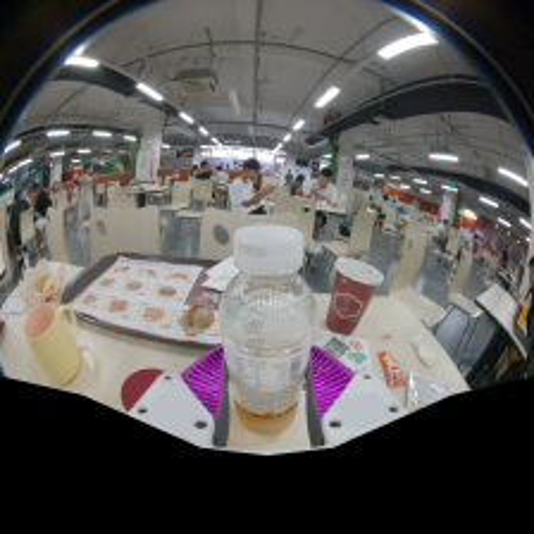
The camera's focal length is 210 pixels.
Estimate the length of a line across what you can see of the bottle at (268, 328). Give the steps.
Actual size ≈ 4.4 cm
Endpoints: (222, 328), (311, 328)
Size in pixels = 311 - 222 = 89 px
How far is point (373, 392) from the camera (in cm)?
7.7
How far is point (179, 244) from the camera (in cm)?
298.8
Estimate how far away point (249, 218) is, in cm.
69.6
